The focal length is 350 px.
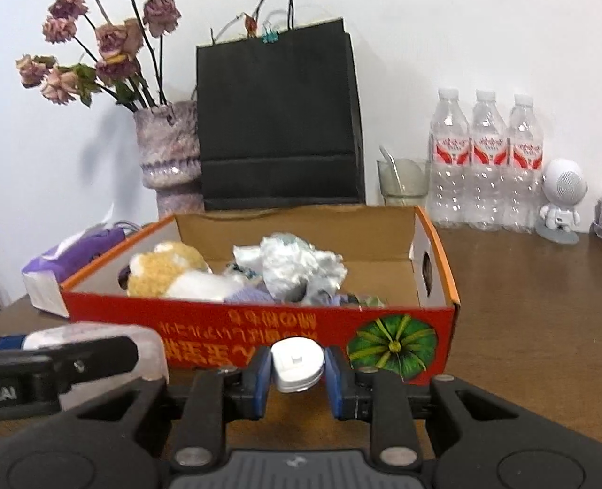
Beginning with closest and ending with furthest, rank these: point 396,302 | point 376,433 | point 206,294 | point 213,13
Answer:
point 376,433 → point 206,294 → point 396,302 → point 213,13

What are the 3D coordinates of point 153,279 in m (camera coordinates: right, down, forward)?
(-0.123, 0.028, 0.272)

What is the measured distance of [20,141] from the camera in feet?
2.768

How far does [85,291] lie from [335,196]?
352 mm

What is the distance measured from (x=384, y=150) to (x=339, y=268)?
0.340 meters

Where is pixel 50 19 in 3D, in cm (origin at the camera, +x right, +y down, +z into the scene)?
(-45.3, -42.7, 41.2)

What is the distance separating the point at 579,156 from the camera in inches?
17.78

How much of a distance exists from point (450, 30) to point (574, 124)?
264 mm

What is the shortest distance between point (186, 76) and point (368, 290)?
55.3 centimetres

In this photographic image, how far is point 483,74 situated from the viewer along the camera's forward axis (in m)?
0.467

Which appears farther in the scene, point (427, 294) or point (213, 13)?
point (213, 13)

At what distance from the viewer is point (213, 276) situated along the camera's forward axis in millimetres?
294

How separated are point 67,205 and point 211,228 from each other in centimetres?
69.8

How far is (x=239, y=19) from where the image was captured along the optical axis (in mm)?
505

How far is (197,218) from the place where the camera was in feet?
1.509

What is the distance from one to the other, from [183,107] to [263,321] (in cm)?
47.1

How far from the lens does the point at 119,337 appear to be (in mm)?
133

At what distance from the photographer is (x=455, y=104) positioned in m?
0.473

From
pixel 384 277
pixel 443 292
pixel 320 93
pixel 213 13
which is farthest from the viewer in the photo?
pixel 213 13

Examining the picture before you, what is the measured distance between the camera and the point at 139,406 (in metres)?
0.068

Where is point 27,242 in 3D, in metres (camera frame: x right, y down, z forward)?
(-1.011, -0.030, 1.004)

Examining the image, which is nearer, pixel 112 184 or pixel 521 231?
pixel 521 231

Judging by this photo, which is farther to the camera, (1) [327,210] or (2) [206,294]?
(1) [327,210]
